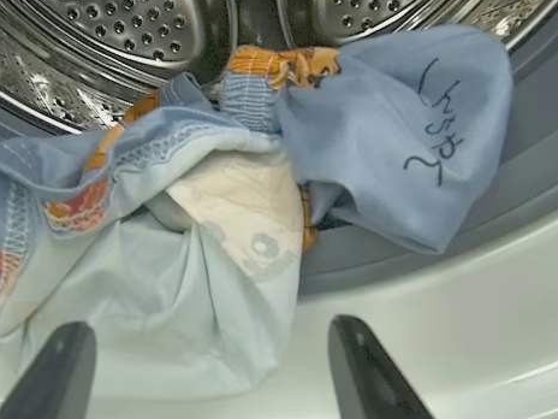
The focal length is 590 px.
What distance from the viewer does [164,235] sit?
0.625 ft

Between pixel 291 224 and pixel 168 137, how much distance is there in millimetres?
48

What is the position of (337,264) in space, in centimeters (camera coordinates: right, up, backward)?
(1.9, -1.9, -20.2)

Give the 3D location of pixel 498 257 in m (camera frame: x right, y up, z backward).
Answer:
(0.072, -0.016, -0.203)

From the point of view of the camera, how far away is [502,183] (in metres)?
0.202

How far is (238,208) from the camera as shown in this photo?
18.9 centimetres

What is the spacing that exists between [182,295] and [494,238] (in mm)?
102

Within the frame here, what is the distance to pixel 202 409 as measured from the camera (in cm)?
24.0

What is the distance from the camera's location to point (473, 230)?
196mm

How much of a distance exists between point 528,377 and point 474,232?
0.075 metres

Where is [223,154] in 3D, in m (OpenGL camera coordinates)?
(-0.018, 0.017, -0.193)

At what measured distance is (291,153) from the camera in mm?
188

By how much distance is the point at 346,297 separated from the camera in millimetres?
207

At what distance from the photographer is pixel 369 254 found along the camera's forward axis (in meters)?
0.201

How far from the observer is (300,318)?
0.696 feet

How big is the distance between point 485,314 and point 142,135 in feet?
0.443
